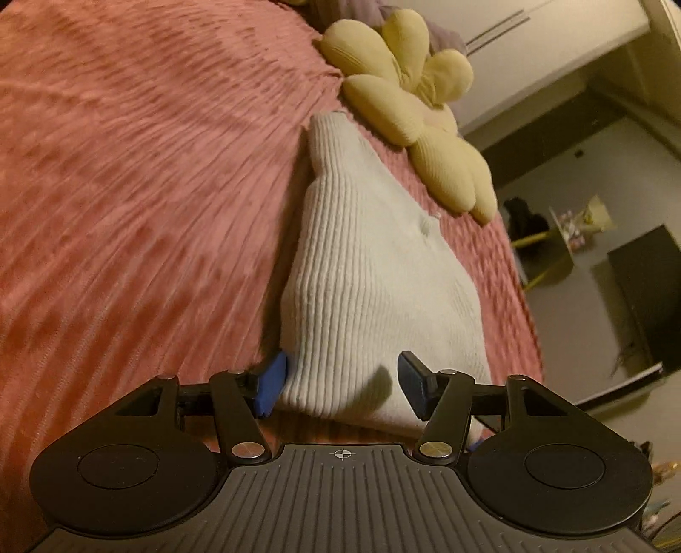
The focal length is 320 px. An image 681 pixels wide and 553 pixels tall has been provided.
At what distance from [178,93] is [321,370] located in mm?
254

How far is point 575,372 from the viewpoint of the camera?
4.995 ft

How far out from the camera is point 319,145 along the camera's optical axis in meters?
0.258

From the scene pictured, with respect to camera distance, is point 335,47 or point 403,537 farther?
point 335,47

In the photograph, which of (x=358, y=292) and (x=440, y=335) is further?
(x=440, y=335)

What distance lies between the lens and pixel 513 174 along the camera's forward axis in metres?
2.962

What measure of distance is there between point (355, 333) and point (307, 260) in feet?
0.160

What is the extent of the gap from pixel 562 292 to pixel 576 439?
240.4cm

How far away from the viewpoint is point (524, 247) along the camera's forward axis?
2.162m

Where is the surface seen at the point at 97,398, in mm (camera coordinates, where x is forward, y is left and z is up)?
(98, 102, -49)

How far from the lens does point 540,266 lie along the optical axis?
2.122 meters

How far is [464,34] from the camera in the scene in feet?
4.781

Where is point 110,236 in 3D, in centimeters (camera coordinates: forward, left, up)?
(12.8, 11.5, 2.3)

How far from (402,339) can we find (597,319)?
7.034 ft

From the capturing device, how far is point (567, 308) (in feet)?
5.902

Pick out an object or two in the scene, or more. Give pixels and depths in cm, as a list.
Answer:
- yellow flower cushion (408, 106): 46.7 cm
- pink bedspread (127, 191): 14.9 cm
- folded white knit garment (370, 272): 18.9 cm

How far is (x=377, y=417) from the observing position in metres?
0.171

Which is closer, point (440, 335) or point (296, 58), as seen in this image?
point (440, 335)
